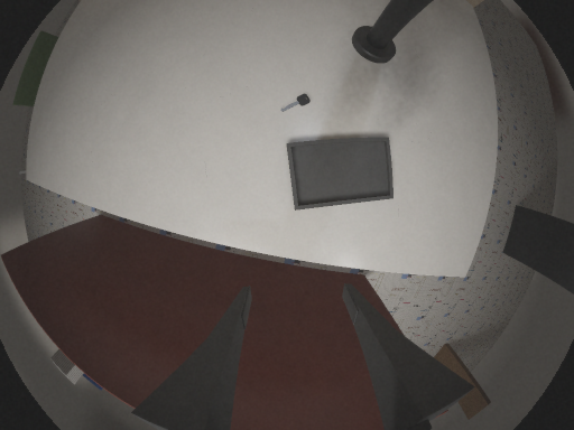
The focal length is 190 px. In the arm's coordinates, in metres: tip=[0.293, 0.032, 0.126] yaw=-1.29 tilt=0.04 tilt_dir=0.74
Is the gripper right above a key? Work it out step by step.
Key: pixel (299, 101)
Where the gripper would land: (292, 224)
Gap right in the picture ≈ 0.013 m
Gap up in the picture ≈ 0.213 m
Picture right, in the arm's axes = (cos(yaw), sin(yaw)) = (cos(-1.29), sin(-1.29)) = (0.277, -0.961)
Picture up, in the arm's axes = (-sin(yaw), cos(yaw)) = (0.961, 0.277)
Move = gap right · picture right + gap up · picture up = 0.013 · (0.277, -0.961) + 0.213 · (0.961, 0.277) = (0.208, 0.047) m
New position = tip + move = (0.293, 0.032) + (0.208, 0.047) = (0.501, 0.079) m
Distance to move = √(0.208² + 0.047²) = 0.213 m
Lined up (within 0.02 m)? 0.213 ≥ 0.02, so no
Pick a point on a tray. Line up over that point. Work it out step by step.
Tray: pixel (340, 171)
Where the gripper would land: (292, 224)
Gap right in the picture ≈ 0.081 m
Gap up in the picture ≈ 0.092 m
Picture right, in the arm's axes = (cos(yaw), sin(yaw)) = (cos(-1.29), sin(-1.29)) = (0.277, -0.961)
Picture up, in the arm's axes = (-sin(yaw), cos(yaw)) = (0.961, 0.277)
Move = gap right · picture right + gap up · picture up = 0.081 · (0.277, -0.961) + 0.092 · (0.961, 0.277) = (0.111, -0.052) m
New position = tip + move = (0.293, 0.032) + (0.111, -0.052) = (0.404, -0.020) m
Distance to move = √(0.111² + (-0.052)²) = 0.123 m
Lined up before the move (within 0.02 m)? 0.123 ≥ 0.02, so no
